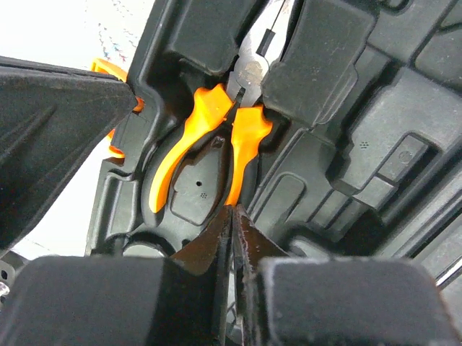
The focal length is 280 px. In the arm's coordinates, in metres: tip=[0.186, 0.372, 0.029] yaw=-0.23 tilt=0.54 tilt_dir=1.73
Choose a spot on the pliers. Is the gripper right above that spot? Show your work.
Pliers: at (262, 47)
Where the gripper would land: (232, 211)
Offset right in the picture ≈ 0.013 m
Offset up in the picture ≈ 0.079 m
Picture right, in the arm's axes = (cos(yaw), sin(yaw)) = (cos(-0.23), sin(-0.23)) = (0.974, -0.228)
Picture up, in the arm's axes = (-sin(yaw), cos(yaw)) = (0.228, 0.974)
Move = offset right × picture right + offset up × picture up = 0.013 × (0.974, -0.228) + 0.079 × (0.228, 0.974) = (0.031, 0.074) m
New position = tip + move = (0.186, 0.372) + (0.031, 0.074) = (0.217, 0.446) m
Length of the move = √(0.031² + 0.074²) = 0.080 m
Lined up (within 0.02 m)? 0.080 ≥ 0.02, so no
